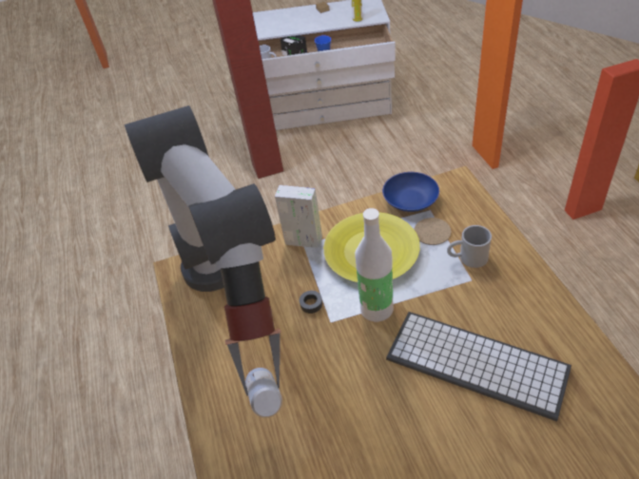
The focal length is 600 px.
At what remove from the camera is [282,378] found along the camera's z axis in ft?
4.147

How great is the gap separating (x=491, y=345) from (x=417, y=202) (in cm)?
47.5

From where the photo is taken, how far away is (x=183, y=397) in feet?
4.136

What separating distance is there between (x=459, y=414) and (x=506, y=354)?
167mm

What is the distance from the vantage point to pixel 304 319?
1.362 meters

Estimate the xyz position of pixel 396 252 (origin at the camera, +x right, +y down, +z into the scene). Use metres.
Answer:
(0.189, 0.032, 1.466)

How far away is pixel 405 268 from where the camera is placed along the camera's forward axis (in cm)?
140.8

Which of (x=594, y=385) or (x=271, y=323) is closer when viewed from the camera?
(x=271, y=323)

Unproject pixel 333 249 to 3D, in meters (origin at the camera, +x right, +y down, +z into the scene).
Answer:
(0.035, 0.025, 1.482)

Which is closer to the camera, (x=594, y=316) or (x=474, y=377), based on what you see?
(x=474, y=377)

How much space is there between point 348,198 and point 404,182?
1339 mm

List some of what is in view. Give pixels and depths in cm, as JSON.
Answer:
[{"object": "box", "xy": [299, 216], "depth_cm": 143.8}, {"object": "mug", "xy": [472, 252], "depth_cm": 137.5}, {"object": "bottle", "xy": [374, 271], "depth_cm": 120.9}]

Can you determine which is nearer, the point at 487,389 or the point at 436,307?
the point at 487,389

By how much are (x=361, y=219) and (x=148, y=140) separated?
0.644m

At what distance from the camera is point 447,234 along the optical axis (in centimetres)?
148.9

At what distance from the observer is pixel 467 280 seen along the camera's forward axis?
4.548 feet

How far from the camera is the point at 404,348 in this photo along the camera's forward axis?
1.261m

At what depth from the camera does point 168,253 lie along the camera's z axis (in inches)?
111.33
